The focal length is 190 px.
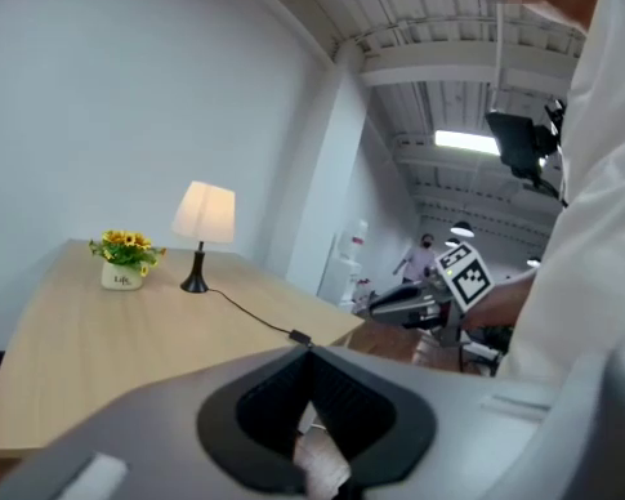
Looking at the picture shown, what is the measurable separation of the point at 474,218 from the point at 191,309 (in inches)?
216.80

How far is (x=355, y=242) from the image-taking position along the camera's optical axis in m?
2.042

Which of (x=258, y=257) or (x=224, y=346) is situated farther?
(x=258, y=257)

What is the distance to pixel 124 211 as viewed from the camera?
69.2 centimetres

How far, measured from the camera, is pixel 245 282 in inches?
32.66

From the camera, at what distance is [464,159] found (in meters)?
2.398

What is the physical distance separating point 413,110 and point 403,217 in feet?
8.477

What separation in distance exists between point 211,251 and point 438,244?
4.736m

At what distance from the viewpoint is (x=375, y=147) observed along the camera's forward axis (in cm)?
253.5

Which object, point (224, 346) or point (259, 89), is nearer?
point (224, 346)

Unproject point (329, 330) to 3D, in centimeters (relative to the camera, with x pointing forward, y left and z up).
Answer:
(62.5, -5.8, -27.1)

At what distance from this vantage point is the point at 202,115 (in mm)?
852

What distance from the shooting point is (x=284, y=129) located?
132.1cm

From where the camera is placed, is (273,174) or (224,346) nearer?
(224,346)

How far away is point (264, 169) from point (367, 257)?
7.982 ft

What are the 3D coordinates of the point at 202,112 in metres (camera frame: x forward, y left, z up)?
(0.846, 0.594, 0.767)

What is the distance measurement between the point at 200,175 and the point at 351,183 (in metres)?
1.707

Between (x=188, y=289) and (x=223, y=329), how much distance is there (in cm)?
22.5

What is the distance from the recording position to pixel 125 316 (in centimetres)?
30.7

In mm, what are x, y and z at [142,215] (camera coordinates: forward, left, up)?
(769, 853, 176)

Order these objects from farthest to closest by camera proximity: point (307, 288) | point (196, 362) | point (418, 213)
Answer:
point (418, 213) > point (307, 288) > point (196, 362)

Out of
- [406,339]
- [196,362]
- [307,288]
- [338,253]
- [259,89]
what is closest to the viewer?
[196,362]

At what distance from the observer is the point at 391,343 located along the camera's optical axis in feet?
7.354
